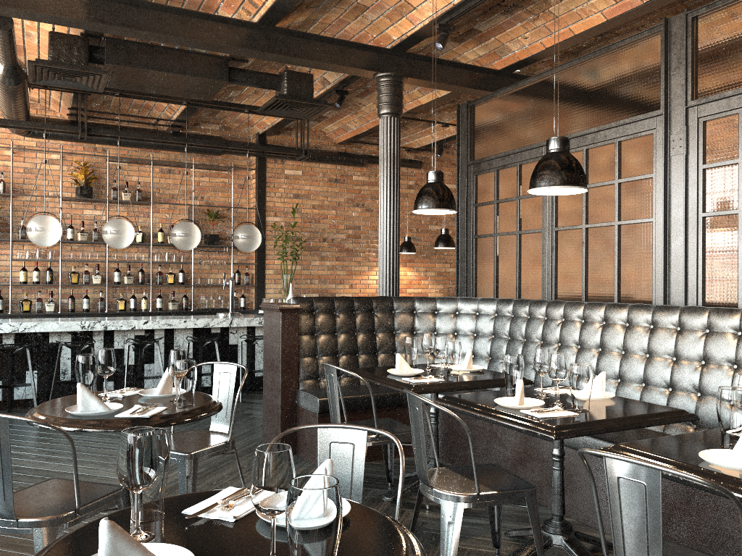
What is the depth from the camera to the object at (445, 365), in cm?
440.4
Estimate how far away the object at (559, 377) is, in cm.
301.9
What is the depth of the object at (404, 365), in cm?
401.1
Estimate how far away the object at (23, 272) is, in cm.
829.4
